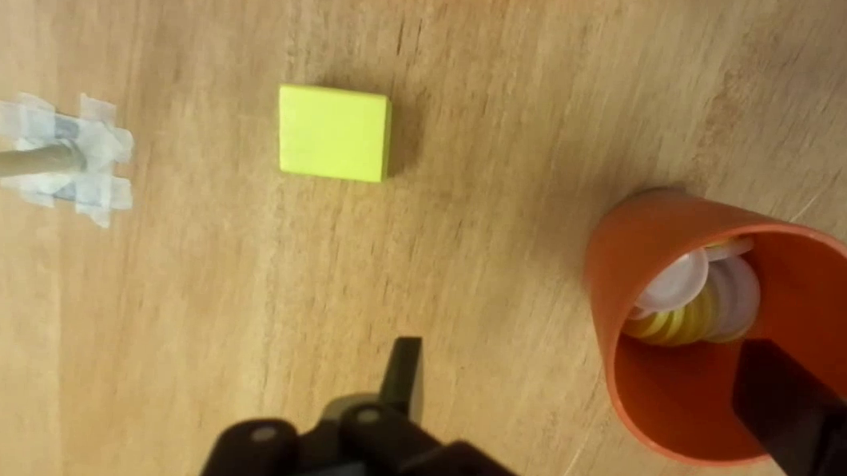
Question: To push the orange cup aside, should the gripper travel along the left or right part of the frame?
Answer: Right

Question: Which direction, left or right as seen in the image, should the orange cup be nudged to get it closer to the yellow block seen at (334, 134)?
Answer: Left

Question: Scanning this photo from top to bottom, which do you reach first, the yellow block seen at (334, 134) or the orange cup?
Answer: The yellow block

